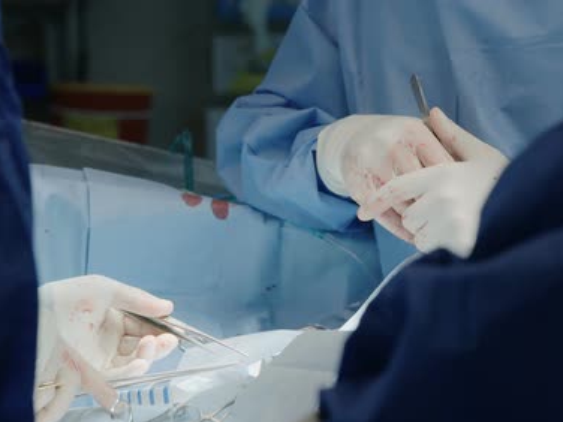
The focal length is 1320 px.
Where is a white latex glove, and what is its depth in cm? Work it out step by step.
Location: (93, 340)
Edge pixels: (33, 400), (142, 291)
Apparent size = √((142 - 33)² + (400 - 291)²) = 154 px
Actual size ≈ 13.7 cm
Depth = focal length · actual size / apparent size = 1320 · 13.7 / 154 = 117.4 cm
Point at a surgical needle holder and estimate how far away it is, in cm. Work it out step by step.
Location: (183, 331)
Edge pixels: (123, 310), (247, 355)
Apparent size = √((247 - 123)² + (355 - 310)²) = 132 px
Actual size ≈ 12.2 cm
Depth = focal length · actual size / apparent size = 1320 · 12.2 / 132 = 122.0 cm
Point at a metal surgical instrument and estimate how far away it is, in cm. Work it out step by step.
Location: (148, 377)
Edge pixels: (38, 389), (237, 364)
Apparent size = √((237 - 38)² + (389 - 364)²) = 201 px
Actual size ≈ 17.5 cm
Depth = focal length · actual size / apparent size = 1320 · 17.5 / 201 = 114.9 cm
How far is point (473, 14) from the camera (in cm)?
128.8
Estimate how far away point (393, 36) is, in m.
1.342
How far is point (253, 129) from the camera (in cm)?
141.7
